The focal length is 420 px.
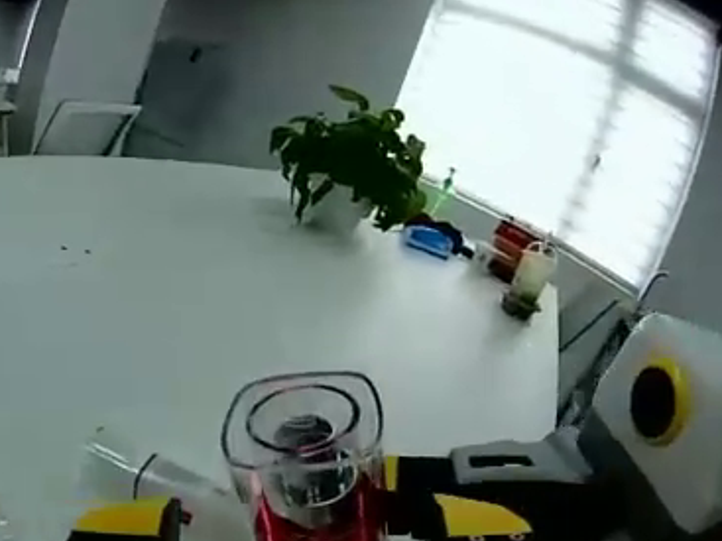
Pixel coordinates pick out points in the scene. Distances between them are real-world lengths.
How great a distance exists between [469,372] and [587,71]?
2262 mm

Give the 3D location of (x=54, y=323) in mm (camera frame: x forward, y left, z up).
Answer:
(308, 283, -43)

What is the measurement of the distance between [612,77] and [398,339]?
7.601 ft

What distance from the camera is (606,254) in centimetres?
208.1

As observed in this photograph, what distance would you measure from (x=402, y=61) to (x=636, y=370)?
264.1 cm

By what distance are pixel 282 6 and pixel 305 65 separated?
1.935 ft

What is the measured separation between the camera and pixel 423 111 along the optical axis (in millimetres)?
2421

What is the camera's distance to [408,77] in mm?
2422

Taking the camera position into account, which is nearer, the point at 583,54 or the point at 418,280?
the point at 418,280

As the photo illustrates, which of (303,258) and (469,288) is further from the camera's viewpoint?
(469,288)

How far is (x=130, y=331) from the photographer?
1.157ft

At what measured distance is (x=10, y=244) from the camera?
38.9 centimetres

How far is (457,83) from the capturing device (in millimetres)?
2309

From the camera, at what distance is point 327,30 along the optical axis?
8.270 feet

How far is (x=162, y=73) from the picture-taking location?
3090 mm

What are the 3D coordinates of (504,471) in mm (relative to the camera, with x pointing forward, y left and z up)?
(142, -59, -76)

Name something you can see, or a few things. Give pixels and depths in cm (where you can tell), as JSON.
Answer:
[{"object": "clear tube", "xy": [146, 473]}, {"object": "potted plant", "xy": [353, 168], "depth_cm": 87.4}, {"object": "white table", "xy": [18, 296], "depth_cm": 31.6}]
